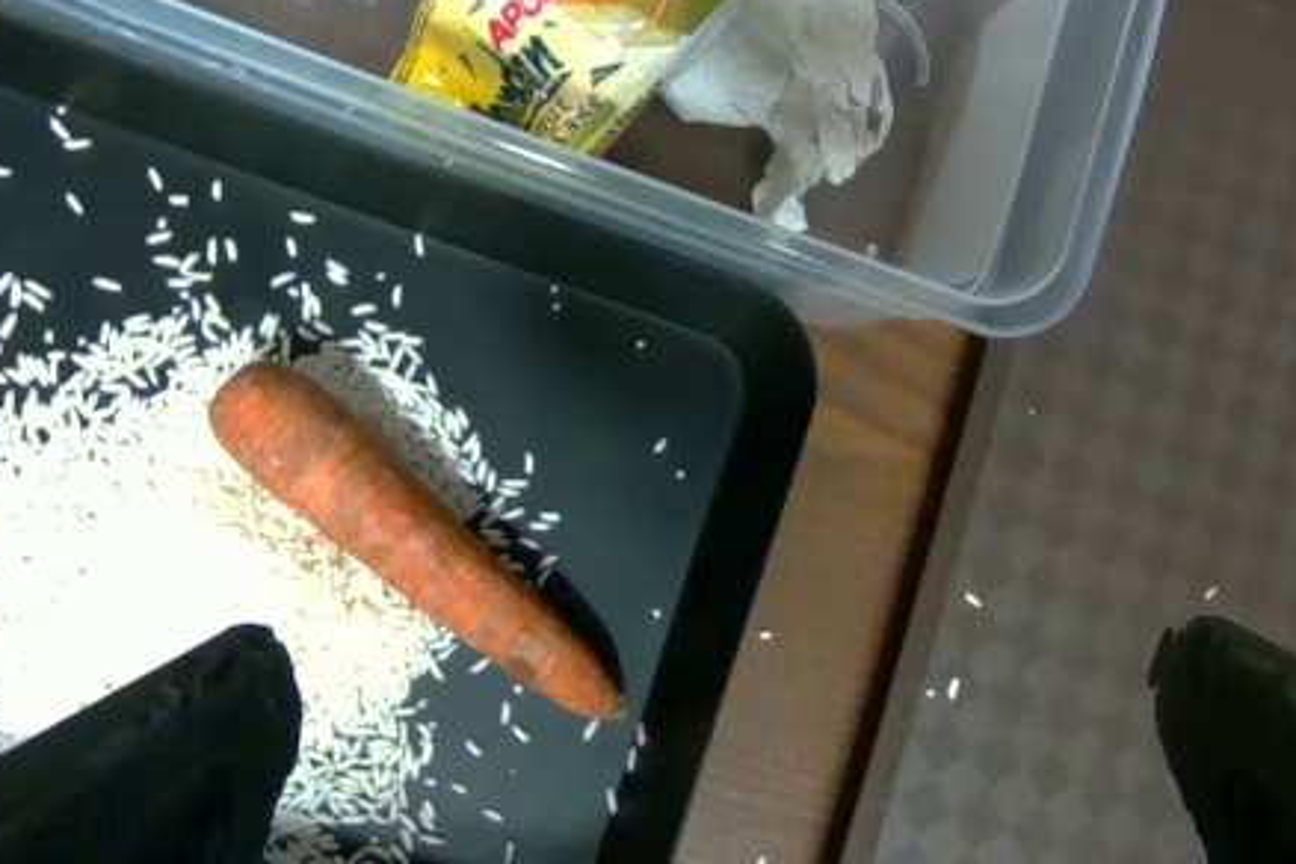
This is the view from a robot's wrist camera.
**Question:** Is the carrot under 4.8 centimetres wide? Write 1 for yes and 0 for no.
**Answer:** 1

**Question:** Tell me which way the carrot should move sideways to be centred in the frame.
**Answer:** right

